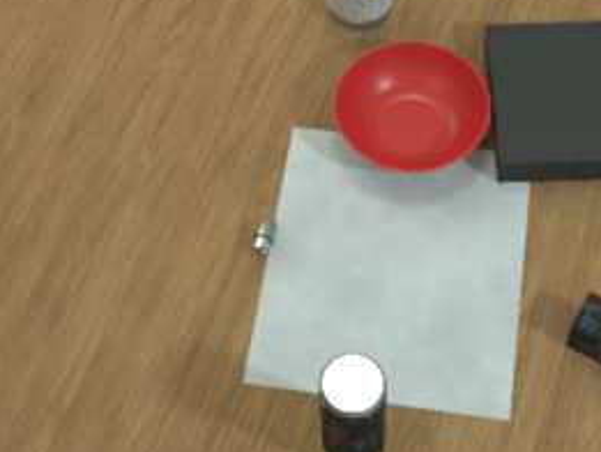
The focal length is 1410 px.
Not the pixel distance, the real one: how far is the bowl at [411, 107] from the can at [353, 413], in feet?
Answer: About 1.3 feet
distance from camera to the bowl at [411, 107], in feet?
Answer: About 4.5 feet
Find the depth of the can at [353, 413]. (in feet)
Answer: About 3.6 feet
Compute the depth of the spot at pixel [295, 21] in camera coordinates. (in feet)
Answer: About 4.7 feet
